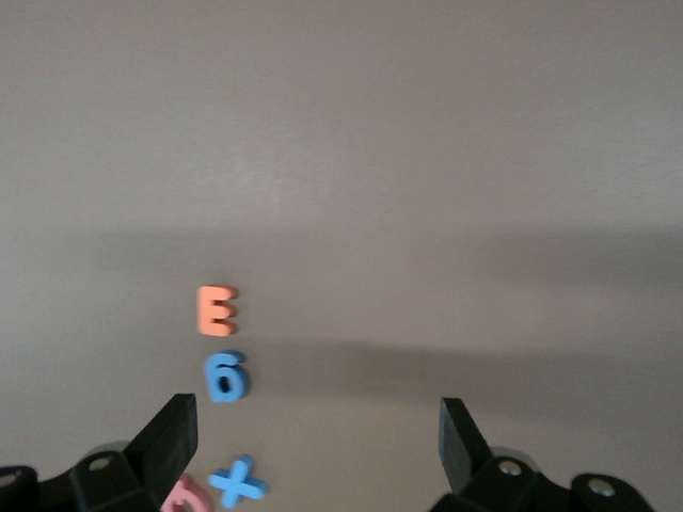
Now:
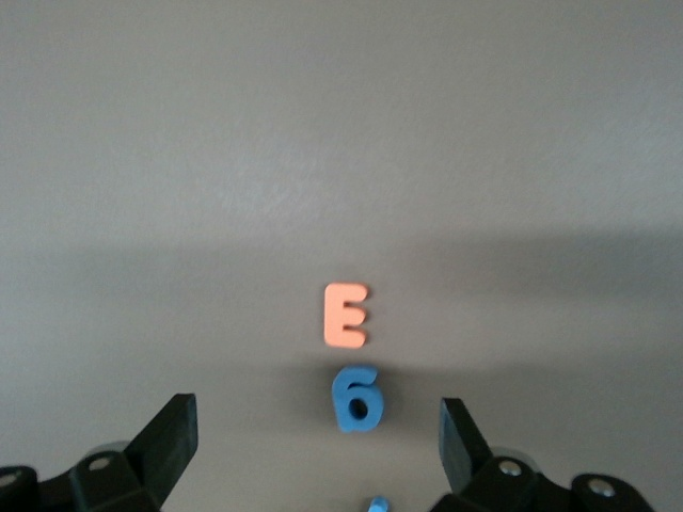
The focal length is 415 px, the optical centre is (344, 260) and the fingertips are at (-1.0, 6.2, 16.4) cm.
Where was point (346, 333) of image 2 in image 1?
[215, 325]
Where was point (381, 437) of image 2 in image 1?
[244, 406]
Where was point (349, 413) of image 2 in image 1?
[218, 388]
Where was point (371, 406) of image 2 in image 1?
[236, 382]
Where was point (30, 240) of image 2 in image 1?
out of view
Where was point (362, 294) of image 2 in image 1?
[227, 295]
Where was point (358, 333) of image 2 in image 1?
[225, 325]
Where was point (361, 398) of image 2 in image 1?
[227, 376]
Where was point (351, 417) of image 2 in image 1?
[219, 391]
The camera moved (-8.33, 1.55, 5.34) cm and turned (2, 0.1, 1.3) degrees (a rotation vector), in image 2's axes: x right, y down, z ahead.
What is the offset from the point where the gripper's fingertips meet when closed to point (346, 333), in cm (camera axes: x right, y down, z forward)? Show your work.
Same point in image 1: (215, 325)
Lens distortion: small
With the camera's turn undone = (215, 325) rotated by (-2, -0.1, -1.3) degrees = (215, 343)
Parallax in x = 215 − 346 = -131 px
Pixels from centre = 215 − 344 = -129 px
Depth = (focal length × move right − pixels from centre × move ahead) / parallax = (415 × (-8.33) − (-129) × 5.34) / (-131) = (-3456.95 − (-688.86)) / (-131) = -2768.09 / (-131) = 21.1 cm
Right of the camera = (x − centre x) × depth / focal length = (346 − 344) × 21.1 / 415 = 0.1 cm
Down from the camera = (y − centre y) × depth / focal length = (333 − 260) × 21.1 / 415 = 3.7 cm
Offset = (right, down, depth) − fingertips = (0.1, 3.7, 21.1) − (-1.0, 6.2, 16.4) = (1.1, -2.5, 4.7) cm
Between the fingers? no
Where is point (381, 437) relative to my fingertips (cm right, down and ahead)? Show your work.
Same point in image 1: (244, 406)
Lens distortion: small
With the camera's turn undone = (244, 406) rotated by (-2, -0.1, -1.3) degrees = (245, 425)
Parallax in x = 245 − 381 = -136 px
Pixels from centre = 245 − 344 = -99 px
Depth = (focal length × move right − pixels from centre × move ahead) / parallax = (415 × (-8.33) − (-99) × 5.34) / (-136) = (-3456.95 − (-528.66)) / (-136) = -2928.29 / (-136) = 21.5 cm
Right of the camera = (x − centre x) × depth / focal length = (381 − 344) × 21.5 / 415 = 1.9 cm
Down from the camera = (y − centre y) × depth / focal length = (437 − 260) × 21.5 / 415 = 9.2 cm
Offset = (right, down, depth) − fingertips = (1.9, 9.2, 21.5) − (-1.0, 6.2, 16.4) = (2.9, 3.0, 5.1) cm
Between the fingers? no
